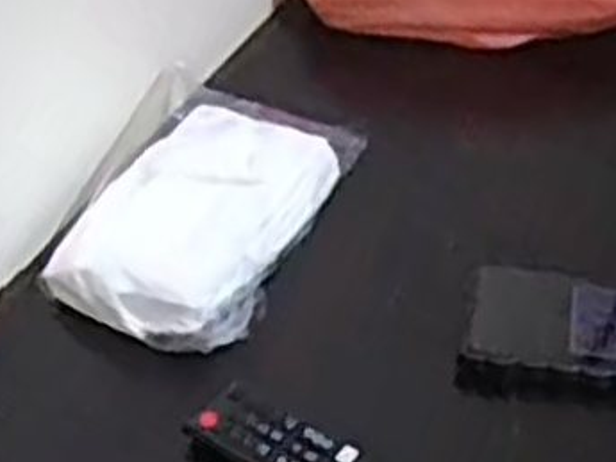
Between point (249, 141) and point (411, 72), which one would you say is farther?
point (411, 72)

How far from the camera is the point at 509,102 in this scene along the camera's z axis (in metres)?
1.01

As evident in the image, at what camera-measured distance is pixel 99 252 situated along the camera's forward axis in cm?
71.6

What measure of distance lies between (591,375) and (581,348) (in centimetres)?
1.6

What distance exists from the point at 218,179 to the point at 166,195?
35 mm

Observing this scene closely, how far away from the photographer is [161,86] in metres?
0.84

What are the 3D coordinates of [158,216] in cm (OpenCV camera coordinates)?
(-8.8, -0.8, 74.6)

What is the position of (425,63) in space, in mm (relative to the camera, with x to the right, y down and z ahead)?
(92, -130, 983)

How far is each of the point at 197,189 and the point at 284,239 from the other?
62mm

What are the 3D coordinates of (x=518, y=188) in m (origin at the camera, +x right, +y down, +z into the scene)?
(0.182, -0.037, 1.078)

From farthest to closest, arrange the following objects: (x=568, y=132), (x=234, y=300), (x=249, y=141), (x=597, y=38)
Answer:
(x=568, y=132) → (x=597, y=38) → (x=249, y=141) → (x=234, y=300)

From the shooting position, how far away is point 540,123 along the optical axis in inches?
40.76

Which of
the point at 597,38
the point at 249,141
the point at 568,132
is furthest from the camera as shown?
the point at 568,132

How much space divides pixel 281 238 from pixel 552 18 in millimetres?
316

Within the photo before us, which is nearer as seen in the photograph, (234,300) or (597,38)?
(234,300)

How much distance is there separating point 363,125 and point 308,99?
0.05m

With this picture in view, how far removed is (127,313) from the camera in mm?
710

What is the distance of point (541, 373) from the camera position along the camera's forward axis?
0.69m

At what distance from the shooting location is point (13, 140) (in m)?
1.06

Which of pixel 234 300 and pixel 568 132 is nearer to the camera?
pixel 234 300

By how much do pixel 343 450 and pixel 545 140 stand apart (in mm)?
495

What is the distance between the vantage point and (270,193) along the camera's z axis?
776 mm

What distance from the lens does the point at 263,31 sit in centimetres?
98.9
